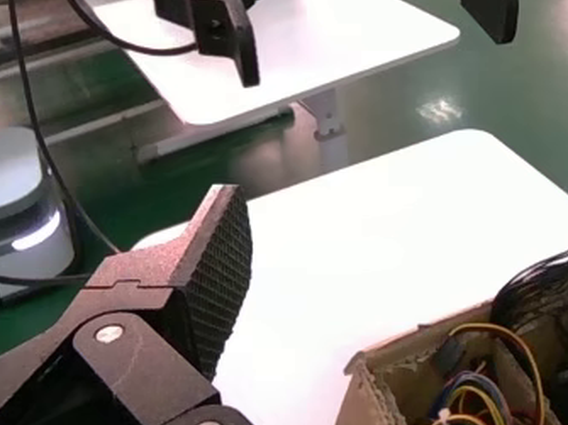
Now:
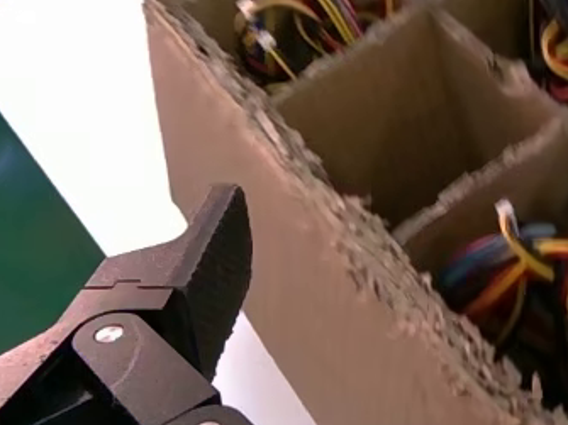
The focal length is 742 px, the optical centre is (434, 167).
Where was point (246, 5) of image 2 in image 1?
[444, 415]
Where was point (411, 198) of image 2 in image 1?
out of view
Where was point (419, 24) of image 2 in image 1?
out of view
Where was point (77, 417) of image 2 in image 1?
on the gripper
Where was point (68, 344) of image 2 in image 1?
on the gripper
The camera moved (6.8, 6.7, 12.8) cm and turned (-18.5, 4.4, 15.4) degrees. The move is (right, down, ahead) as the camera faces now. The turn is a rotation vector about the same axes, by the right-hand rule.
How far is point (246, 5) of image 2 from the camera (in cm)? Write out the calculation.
In image 1: (444, 415)
Lens distortion: small
Without the rotation = (444, 415) rotated by (18.5, -4.4, -15.4) degrees = (419, 166)
Shift in x = 419 - 246 = 173 px
Pixels from centre = 419 - 434 = -15 px
Depth = (focal length * move right - pixels from centre * move ahead) / shift = (742 * 6.8 - (-15) * 12.8) / 173 = (5045.6 - (-192)) / 173 = 5237.6 / 173 = 30.3 cm
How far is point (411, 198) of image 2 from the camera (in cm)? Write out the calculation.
In image 1: out of view, so can't triangulate
Estimated depth ≈ 38.8 cm
